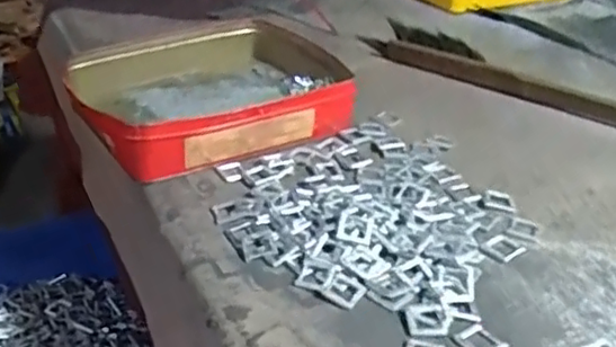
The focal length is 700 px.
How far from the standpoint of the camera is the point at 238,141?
0.651m

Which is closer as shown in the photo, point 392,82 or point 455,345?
point 455,345

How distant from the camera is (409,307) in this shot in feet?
1.640

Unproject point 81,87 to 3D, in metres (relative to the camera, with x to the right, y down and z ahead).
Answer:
(-0.248, -0.095, 0.752)

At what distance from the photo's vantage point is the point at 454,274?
0.530 meters

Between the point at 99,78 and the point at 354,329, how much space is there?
0.441 metres

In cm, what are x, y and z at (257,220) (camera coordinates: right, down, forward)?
(-4.2, 3.8, 57.5)

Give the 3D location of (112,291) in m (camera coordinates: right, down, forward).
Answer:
(-0.229, 0.138, 0.804)

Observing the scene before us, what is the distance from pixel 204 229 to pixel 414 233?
166 millimetres

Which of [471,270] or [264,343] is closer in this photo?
[264,343]

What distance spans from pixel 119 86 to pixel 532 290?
19.03 inches

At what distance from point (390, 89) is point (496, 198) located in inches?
12.13

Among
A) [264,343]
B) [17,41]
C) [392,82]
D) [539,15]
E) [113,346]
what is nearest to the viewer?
[264,343]

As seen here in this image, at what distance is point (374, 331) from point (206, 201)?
0.196 meters

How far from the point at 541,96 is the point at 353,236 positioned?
1.196ft

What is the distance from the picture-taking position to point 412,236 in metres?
0.561

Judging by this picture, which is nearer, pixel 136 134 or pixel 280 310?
pixel 280 310

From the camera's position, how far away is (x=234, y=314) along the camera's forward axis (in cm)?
47.7

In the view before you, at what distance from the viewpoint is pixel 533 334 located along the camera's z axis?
490 millimetres

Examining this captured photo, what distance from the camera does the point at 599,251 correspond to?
57.5 centimetres

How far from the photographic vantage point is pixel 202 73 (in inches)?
32.82

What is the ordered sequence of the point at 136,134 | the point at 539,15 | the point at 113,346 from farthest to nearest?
the point at 539,15 > the point at 113,346 > the point at 136,134

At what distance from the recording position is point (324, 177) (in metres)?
0.642
